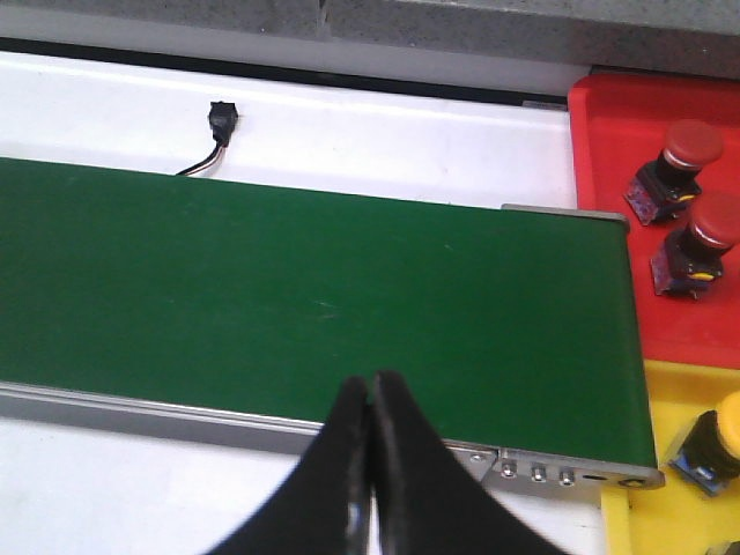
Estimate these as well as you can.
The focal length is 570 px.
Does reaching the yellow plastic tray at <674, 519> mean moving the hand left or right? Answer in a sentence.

To reach the yellow plastic tray, the hand has to go right.

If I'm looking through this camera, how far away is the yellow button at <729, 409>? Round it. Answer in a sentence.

In camera coordinates, the yellow button at <729, 409> has a depth of 28 cm.

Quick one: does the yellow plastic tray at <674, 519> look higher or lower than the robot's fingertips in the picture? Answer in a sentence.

The yellow plastic tray at <674, 519> is lower in the picture.

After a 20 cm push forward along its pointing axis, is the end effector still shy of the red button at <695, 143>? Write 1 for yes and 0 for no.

1

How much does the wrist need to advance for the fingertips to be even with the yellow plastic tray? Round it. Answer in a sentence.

The approach depth from the fingertips to the yellow plastic tray is about 16 cm.

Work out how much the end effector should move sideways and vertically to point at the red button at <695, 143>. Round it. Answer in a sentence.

For a straight-on approach to the red button at <695, 143>, shift the end effector 21 cm right and 1 cm up.

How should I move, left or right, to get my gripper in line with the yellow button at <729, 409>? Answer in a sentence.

Aligning the TCP with the yellow button at <729, 409> requires a shift to the right.

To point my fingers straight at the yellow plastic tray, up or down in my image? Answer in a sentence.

Aiming the end effector at the yellow plastic tray requires, in the camera image, a move down.

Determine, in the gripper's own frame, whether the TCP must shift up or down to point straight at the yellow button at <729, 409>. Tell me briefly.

Go down.

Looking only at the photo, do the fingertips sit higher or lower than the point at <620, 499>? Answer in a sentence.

In the photo, the fingertips appear higher than the point at <620, 499>.

